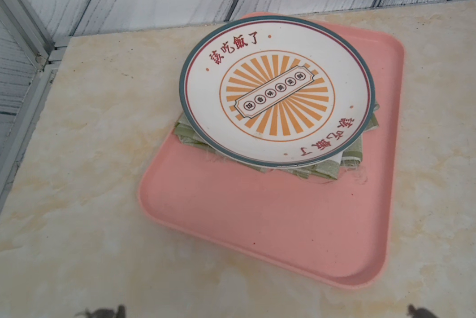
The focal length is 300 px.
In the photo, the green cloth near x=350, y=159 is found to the right of the gripper.
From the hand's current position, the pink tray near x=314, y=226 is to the right.
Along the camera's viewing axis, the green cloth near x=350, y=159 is 11 inches out.
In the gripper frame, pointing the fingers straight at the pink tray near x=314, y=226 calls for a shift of 2 inches to the right and 3 inches down.
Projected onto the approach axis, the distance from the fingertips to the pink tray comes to 5 inches.
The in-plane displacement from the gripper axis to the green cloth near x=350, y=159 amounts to 4 inches to the right and 2 inches down.
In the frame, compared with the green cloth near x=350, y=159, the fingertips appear lower.
